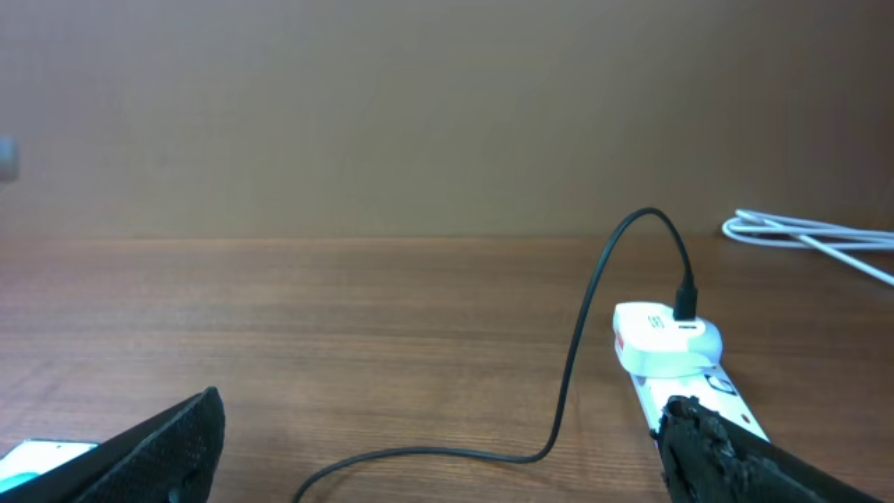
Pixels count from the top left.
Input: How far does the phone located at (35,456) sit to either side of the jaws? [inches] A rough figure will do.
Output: 11 inches to the left
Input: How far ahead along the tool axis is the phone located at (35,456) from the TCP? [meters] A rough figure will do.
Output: 0.15 meters
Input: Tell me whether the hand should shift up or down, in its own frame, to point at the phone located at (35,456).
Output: down
